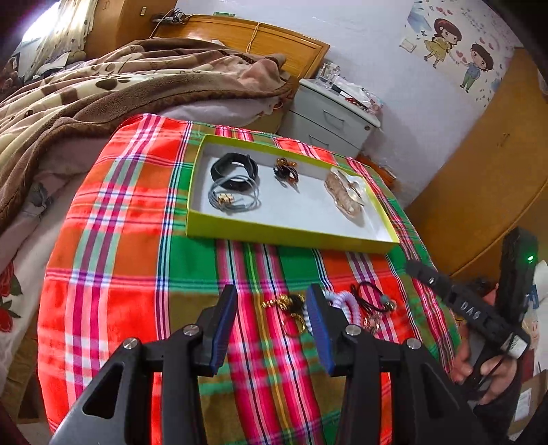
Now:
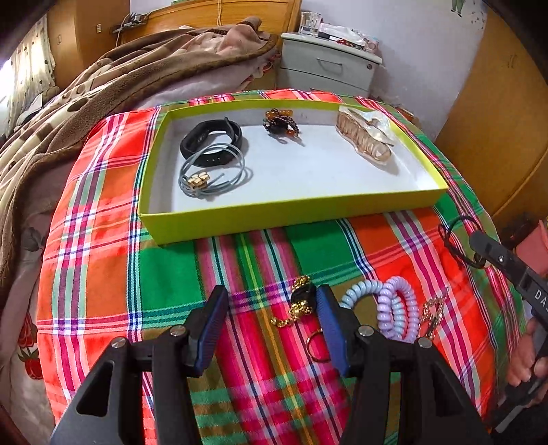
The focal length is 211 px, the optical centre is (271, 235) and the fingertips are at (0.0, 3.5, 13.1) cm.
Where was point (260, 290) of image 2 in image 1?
[257, 283]
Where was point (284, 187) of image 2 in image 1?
[281, 219]
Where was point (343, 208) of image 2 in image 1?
[319, 242]
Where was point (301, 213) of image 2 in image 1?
[291, 239]
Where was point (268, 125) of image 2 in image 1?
[276, 170]
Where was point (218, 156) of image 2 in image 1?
[239, 184]
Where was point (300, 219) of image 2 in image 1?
[289, 243]
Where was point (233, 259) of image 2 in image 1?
[241, 259]
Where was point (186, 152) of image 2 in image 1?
[216, 173]
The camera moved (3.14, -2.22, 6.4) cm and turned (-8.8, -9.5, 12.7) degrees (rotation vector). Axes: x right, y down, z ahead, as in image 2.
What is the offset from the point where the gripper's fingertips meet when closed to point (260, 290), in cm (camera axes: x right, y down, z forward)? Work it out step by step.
Match in image 1: (257, 283)
Lens distortion: small
With the camera's turn undone = (257, 283) rotated by (8.8, 9.5, -12.7) degrees = (299, 248)
Shift in y = 248 − 290 = -42 px
Pixels from centre = 248 − 235 = 13 px
Depth = (focal length × move down − pixels from centre × move ahead) ÷ shift = (211 × (-2.22) − 13 × 6.4) ÷ (-42) = (-468.42 − 83.2) ÷ (-42) = -551.62 ÷ (-42) = 13.1 cm
Right of the camera = (x − centre x) × depth ÷ focal length = (260 − 271) × 13.1 ÷ 211 = -0.7 cm
Down from the camera = (y − centre y) × depth ÷ focal length = (290 − 235) × 13.1 ÷ 211 = 3.4 cm
From the fingertips = (right, down, depth) − fingertips = (-0.7, 3.4, 13.1) − (0.0, 3.5, 13.1) = (-0.7, -0.1, 0.0) cm
Is that point where the fingertips would close? yes
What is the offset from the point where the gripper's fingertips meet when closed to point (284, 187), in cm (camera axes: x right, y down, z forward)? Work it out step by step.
Match in image 1: (281, 219)
Lens distortion: small
With the camera's turn undone = (281, 219) rotated by (8.8, 9.5, -12.7) degrees = (309, 179)
Shift in x = 309 − 284 = 25 px
Pixels from centre = 309 − 271 = 38 px
Depth = (focal length × move right − pixels from centre × move ahead) ÷ shift = (211 × 3.14 − 38 × 6.4) ÷ 25 = (662.54 − 243.2) ÷ 25 = 419.34 ÷ 25 = 16.8 cm
Right of the camera = (x − centre x) × depth ÷ focal length = (284 − 271) × 16.8 ÷ 211 = 1.0 cm
Down from the camera = (y − centre y) × depth ÷ focal length = (187 − 235) × 16.8 ÷ 211 = -3.8 cm
From the fingertips = (right, down, depth) − fingertips = (1.0, -3.8, 16.8) − (0.0, 3.5, 13.1) = (1.0, -7.3, 3.7) cm
Is that point where the fingertips would close? no
